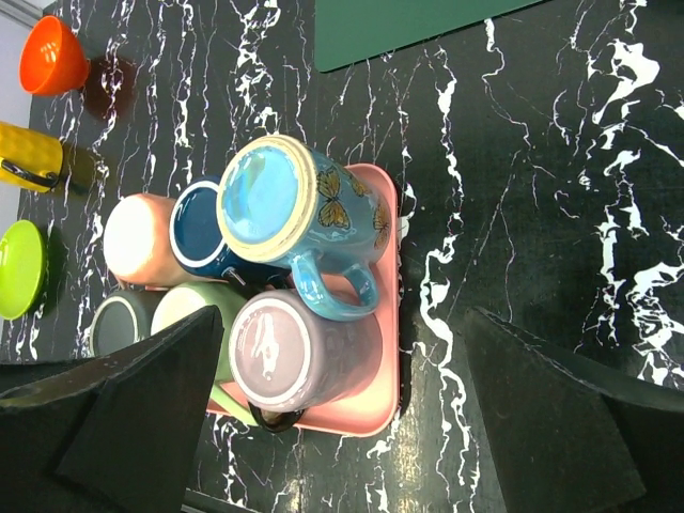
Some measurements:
To shove the navy mug located at (x=203, y=253) toward the middle of the image, which side of it do you press on, right or left?
Left
Sharing only one half of the picture, left or right, which half would mostly leave out the green mug located at (x=186, y=298)?
Right
Which border of the image, right or left, is farther from the green mug located at (x=186, y=298)?
Right
Which of the butterfly mug located at (x=293, y=211) or the green mug located at (x=186, y=298) would a wiper moving downward from the image's top border reach sooner?
The butterfly mug
